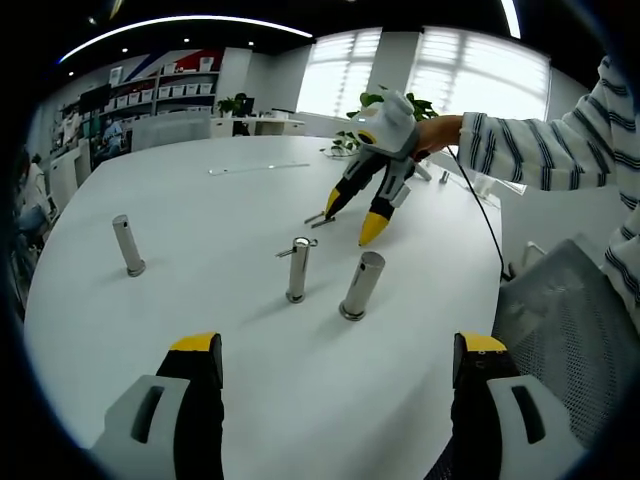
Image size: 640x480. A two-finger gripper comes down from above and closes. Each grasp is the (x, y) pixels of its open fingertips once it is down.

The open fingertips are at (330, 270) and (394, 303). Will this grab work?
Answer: Yes

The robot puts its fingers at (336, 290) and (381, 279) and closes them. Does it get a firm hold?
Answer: Yes

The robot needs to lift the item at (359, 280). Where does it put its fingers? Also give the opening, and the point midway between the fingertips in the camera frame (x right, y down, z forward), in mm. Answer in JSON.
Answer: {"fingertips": [[339, 276], [384, 295]], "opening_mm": 41, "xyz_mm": [24, 35, 176]}

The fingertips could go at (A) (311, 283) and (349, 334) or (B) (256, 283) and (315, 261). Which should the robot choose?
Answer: B

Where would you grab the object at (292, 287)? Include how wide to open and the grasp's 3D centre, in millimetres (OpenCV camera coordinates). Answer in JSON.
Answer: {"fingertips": [[252, 267], [329, 276]], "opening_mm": 66, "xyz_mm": [-36, 23, 173]}

